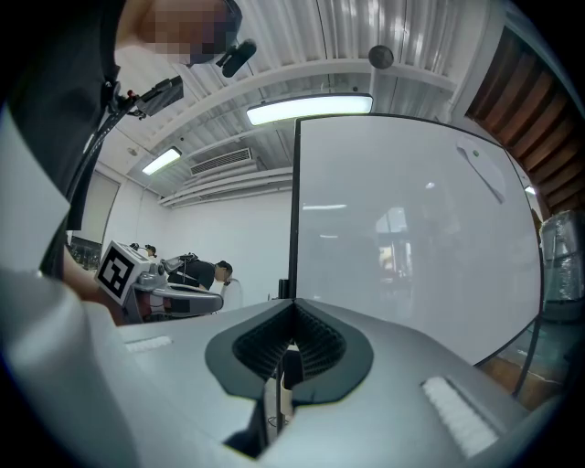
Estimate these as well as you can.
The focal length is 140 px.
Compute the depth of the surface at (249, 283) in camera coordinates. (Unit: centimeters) Its depth is about 218.9 cm.
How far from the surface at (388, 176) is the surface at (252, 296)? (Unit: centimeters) I get 239.1 cm.
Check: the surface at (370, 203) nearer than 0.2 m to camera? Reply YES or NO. NO
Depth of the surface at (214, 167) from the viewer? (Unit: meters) 1.989 m or so.
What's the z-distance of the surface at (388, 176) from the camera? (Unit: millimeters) Looks like 314 mm.
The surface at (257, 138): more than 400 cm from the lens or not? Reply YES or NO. NO
